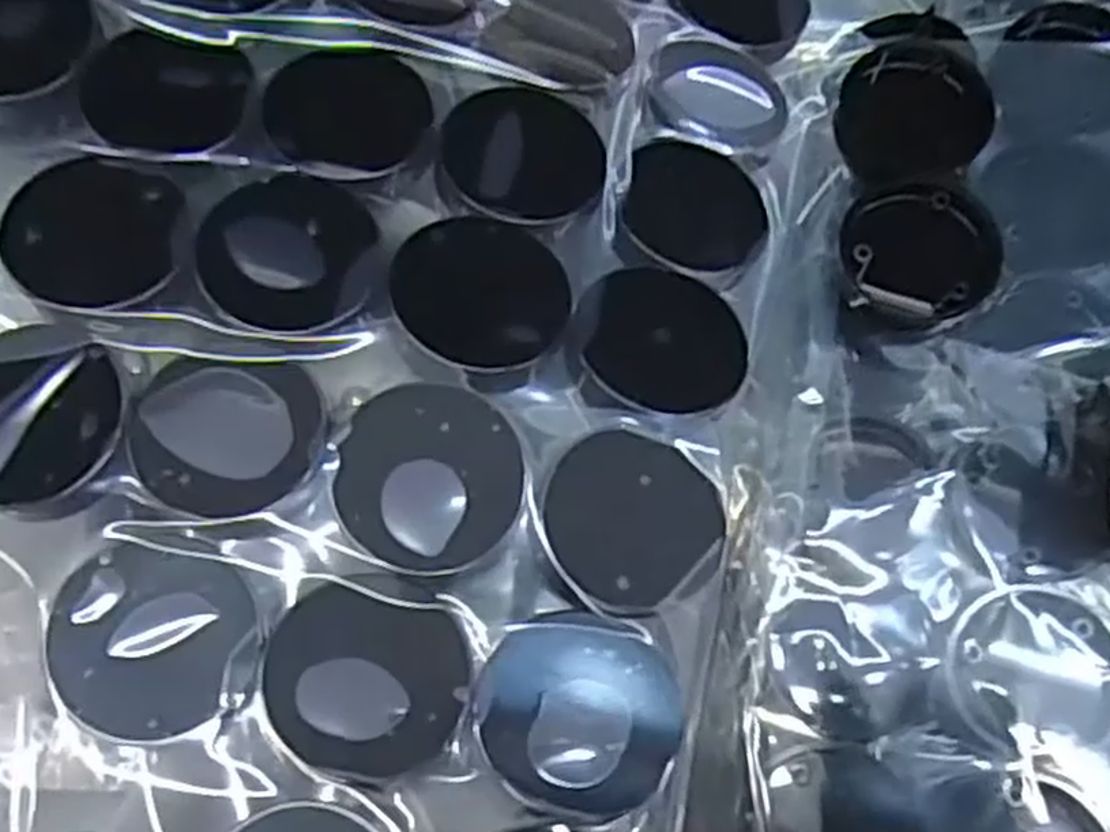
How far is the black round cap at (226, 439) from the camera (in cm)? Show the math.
Endpoints: (127, 438), (324, 438)
Actual size: about 3.0 cm
Apparent size = 324 - 127 = 197 px
Focal length: about 1000 px
Distance = focal length * actual size / apparent size = 1000 * 3.0 / 197 = 15.2 cm
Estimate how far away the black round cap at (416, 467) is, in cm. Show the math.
Endpoints: (333, 481), (525, 481)
Actual size: about 2.9 cm
Apparent size = 525 - 333 = 192 px
Distance = focal length * actual size / apparent size = 1000 * 2.9 / 192 = 15.1 cm
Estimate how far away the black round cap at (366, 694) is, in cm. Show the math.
Endpoints: (261, 679), (471, 679)
Actual size: about 3.0 cm
Apparent size = 471 - 261 = 210 px
Distance = focal length * actual size / apparent size = 1000 * 3.0 / 210 = 14.3 cm
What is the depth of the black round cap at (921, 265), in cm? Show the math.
Endpoints: (839, 256), (1003, 256)
Actual size: about 3.2 cm
Apparent size = 1003 - 839 = 164 px
Distance = focal length * actual size / apparent size = 1000 * 3.2 / 164 = 19.5 cm
